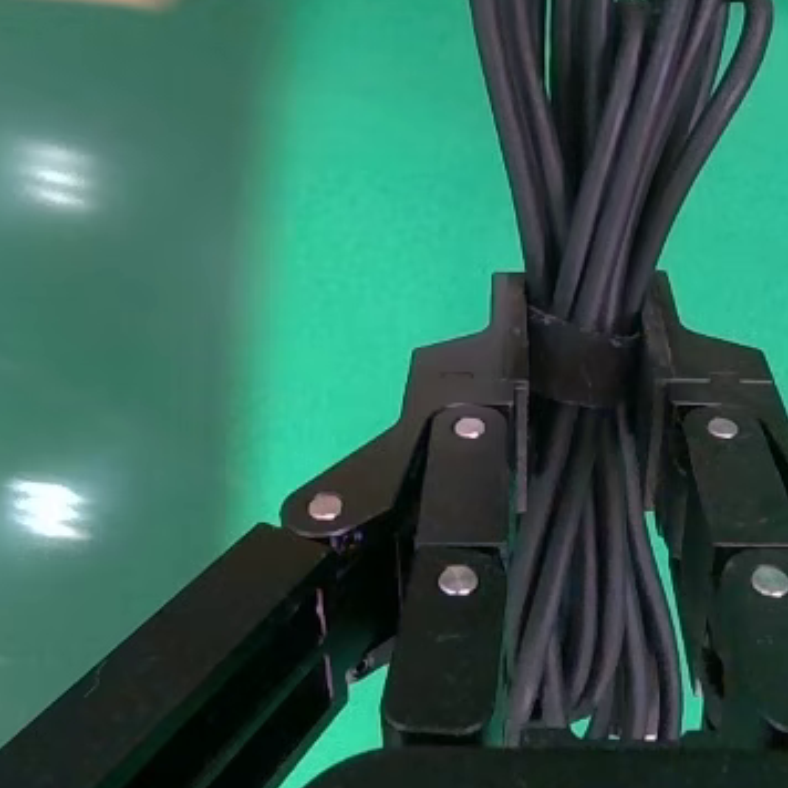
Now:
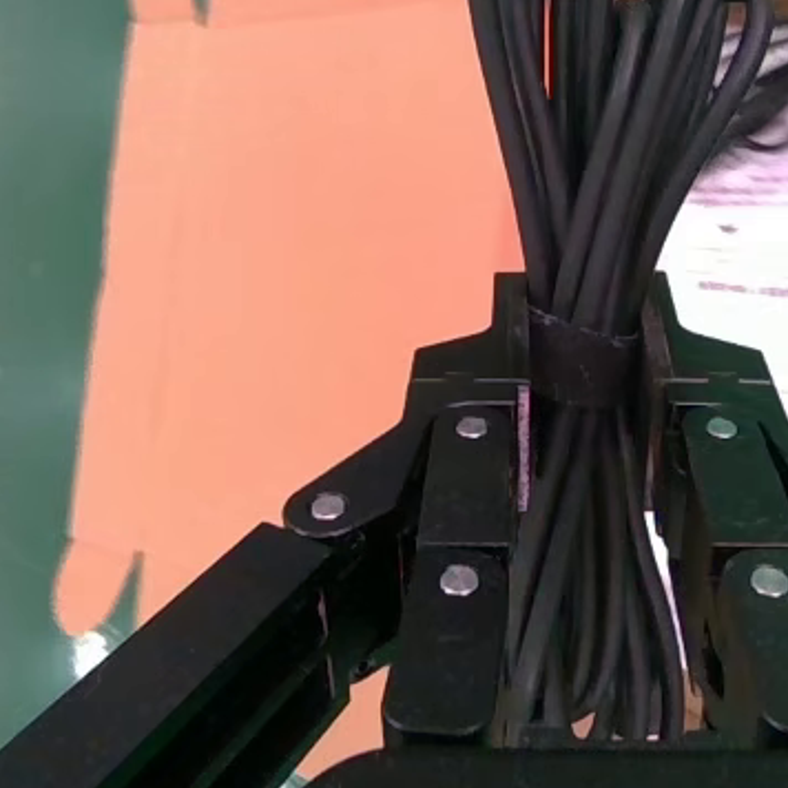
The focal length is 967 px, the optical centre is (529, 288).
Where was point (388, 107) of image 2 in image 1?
out of view
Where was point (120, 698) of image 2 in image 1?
on the gripper
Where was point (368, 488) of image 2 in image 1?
on the gripper
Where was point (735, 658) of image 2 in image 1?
on the gripper
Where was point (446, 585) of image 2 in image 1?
on the gripper
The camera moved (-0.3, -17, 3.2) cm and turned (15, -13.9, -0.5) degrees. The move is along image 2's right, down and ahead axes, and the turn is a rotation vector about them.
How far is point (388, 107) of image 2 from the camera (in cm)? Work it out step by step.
Same point in image 1: out of view, so can't triangulate
Depth by eye: about 38.0 cm
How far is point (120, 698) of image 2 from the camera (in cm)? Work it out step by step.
Same point in image 1: it moves with the camera, so can't triangulate
Depth by eye: about 8.1 cm
